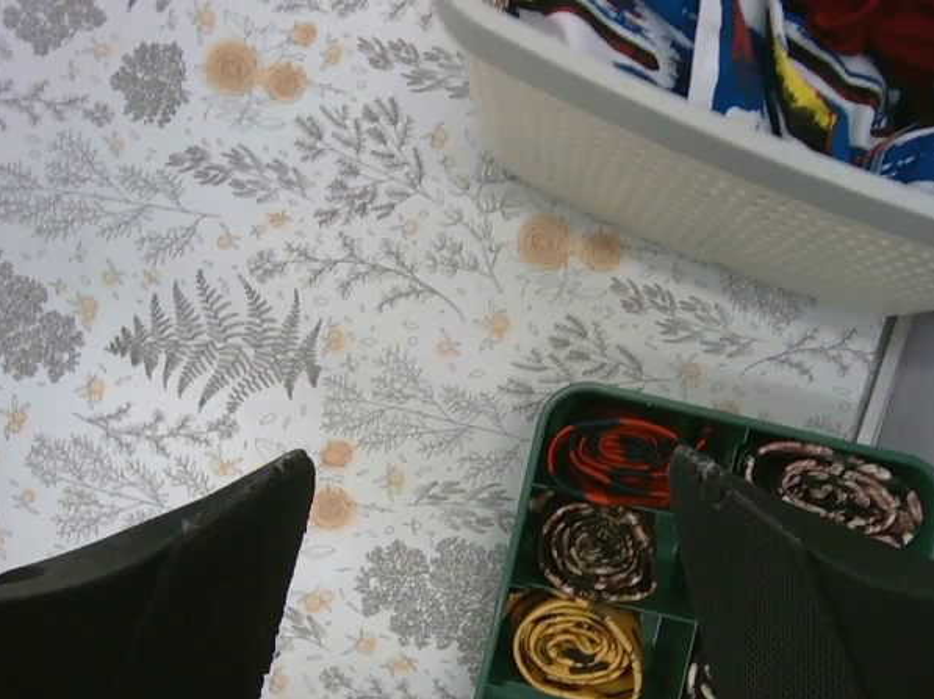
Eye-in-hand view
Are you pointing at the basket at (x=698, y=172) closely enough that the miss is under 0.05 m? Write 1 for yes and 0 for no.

0

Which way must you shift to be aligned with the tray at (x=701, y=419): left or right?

right

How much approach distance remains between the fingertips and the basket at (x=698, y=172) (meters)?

0.169

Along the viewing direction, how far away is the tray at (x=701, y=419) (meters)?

0.352

